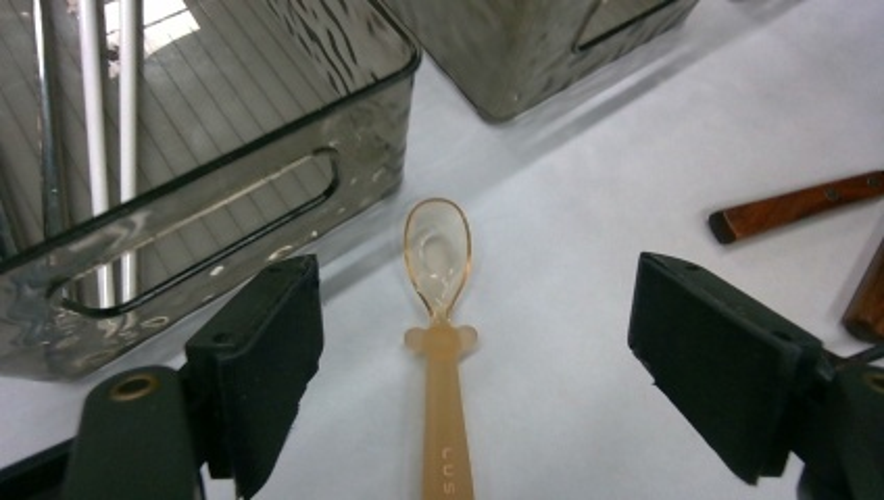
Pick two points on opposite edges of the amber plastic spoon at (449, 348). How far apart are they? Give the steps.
Real span ≈ 2.6 cm
Endpoints: (409, 349), (474, 348)
Span in the image = √((474 - 409)² + (349 - 348)²) = 65 px
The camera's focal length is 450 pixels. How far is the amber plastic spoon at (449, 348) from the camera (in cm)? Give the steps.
Distance from the camera = focal length · real span / span in the image = 450 · 2.6 / 65 = 18.0 cm
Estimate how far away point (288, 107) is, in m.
0.207
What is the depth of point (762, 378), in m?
0.065
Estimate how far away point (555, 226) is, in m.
0.203
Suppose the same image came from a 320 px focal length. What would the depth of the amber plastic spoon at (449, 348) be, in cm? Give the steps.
Distance from the camera = focal length · real span / span in the image = 320 · 2.6 / 65 = 12.8 cm
